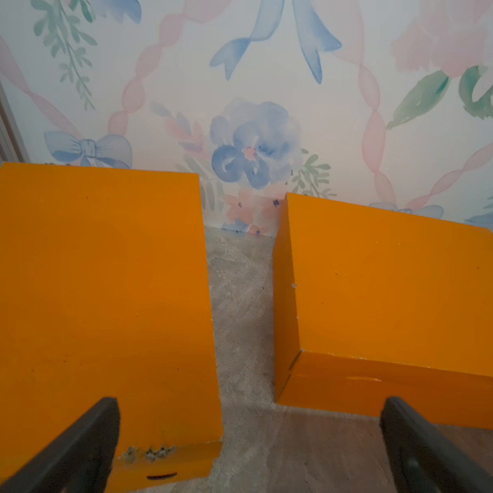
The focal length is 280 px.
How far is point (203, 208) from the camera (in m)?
0.522
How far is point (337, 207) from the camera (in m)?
0.410
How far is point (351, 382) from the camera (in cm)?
26.9
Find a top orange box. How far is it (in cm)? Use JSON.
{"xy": [412, 312], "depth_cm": 29.0}
